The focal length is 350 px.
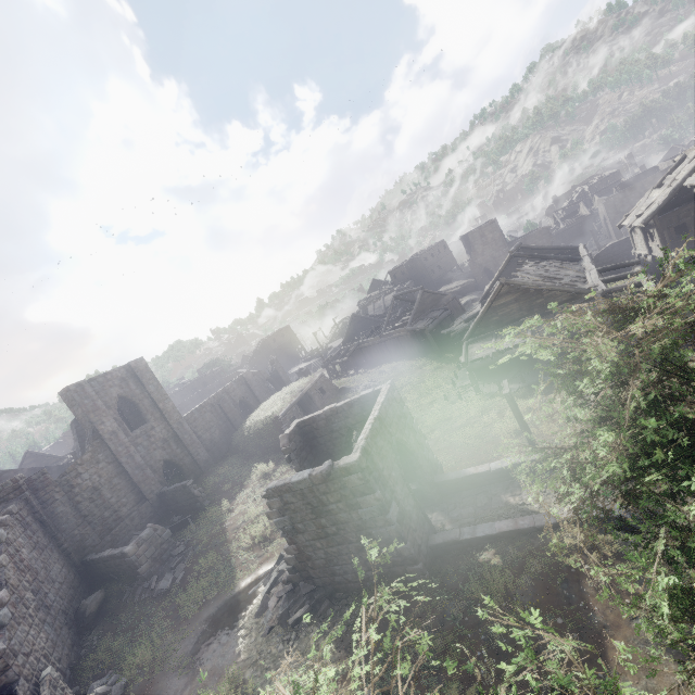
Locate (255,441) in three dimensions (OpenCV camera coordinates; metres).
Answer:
(-7.55, 7.73, 28.59)

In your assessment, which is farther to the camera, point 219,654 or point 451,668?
point 219,654

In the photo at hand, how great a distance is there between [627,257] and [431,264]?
109ft

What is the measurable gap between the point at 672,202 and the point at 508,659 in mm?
33839

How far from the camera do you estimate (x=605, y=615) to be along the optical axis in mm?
8055

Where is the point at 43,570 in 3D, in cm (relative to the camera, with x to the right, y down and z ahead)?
(-1489, 1095, 1705)

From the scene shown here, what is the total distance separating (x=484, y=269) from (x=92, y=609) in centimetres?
6167

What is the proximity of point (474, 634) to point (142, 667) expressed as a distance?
13.6 m

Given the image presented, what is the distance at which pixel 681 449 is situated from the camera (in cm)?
265

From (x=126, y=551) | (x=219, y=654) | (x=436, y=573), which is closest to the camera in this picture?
(x=436, y=573)

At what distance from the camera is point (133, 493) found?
24.2m

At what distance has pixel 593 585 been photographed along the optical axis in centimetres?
866

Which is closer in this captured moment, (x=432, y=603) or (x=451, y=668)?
(x=451, y=668)

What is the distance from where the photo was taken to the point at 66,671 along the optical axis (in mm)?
14203

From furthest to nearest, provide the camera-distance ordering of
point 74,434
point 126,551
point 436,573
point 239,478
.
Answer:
point 74,434, point 239,478, point 126,551, point 436,573

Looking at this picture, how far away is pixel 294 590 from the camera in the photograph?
13.6 metres

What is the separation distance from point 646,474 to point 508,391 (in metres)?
12.5

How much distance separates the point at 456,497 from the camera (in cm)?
1481

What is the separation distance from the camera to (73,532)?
67.6 feet

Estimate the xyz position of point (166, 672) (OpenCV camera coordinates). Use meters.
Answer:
(-6.79, 12.22, 13.05)

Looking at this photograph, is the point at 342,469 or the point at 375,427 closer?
the point at 342,469

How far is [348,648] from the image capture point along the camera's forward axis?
33.7ft

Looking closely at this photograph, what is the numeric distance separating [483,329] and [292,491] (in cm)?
1896
